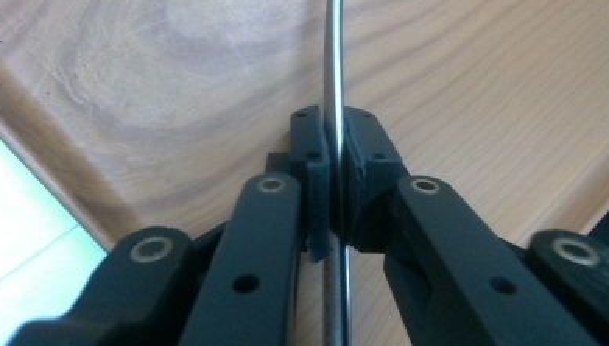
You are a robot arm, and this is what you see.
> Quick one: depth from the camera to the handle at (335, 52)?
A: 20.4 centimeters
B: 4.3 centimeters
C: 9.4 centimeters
C
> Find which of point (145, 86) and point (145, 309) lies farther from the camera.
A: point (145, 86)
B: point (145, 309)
A
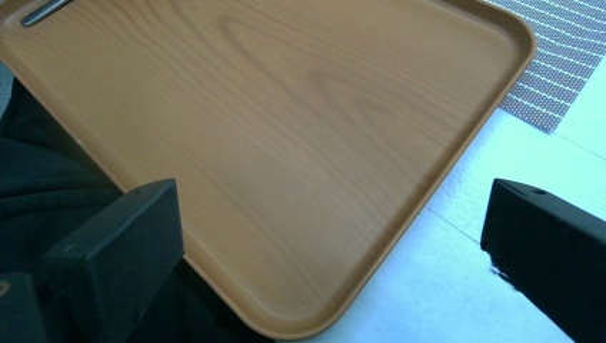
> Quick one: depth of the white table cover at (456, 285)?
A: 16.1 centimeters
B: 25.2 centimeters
A
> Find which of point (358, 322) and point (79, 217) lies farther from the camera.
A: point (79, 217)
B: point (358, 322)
A
